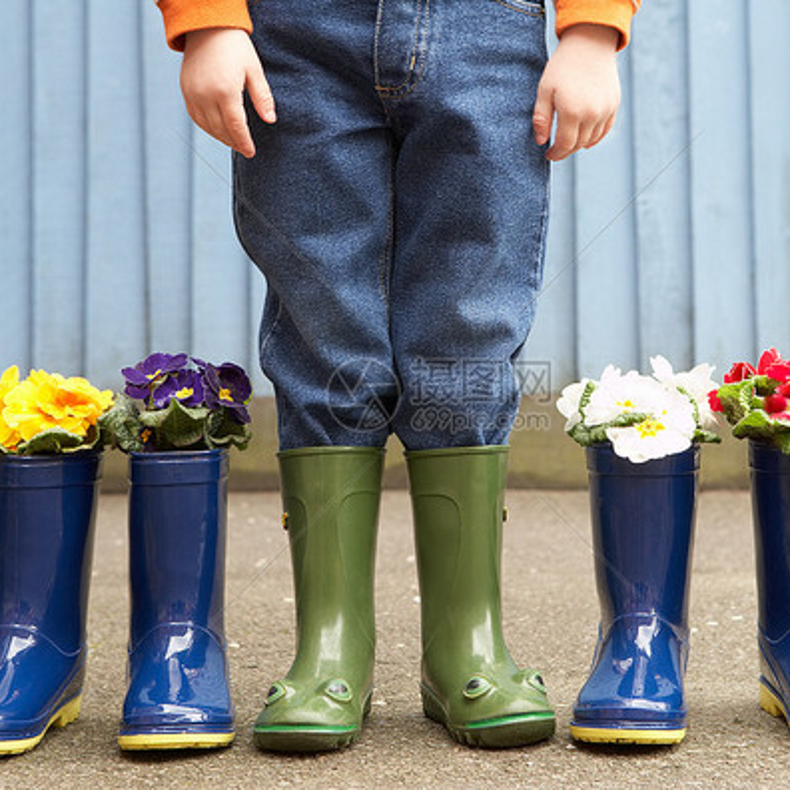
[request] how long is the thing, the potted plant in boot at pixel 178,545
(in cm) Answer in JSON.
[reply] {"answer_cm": 27}
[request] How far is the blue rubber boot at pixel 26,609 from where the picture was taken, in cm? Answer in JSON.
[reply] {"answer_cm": 127}
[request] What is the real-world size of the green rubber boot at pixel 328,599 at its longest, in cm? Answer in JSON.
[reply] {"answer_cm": 21}
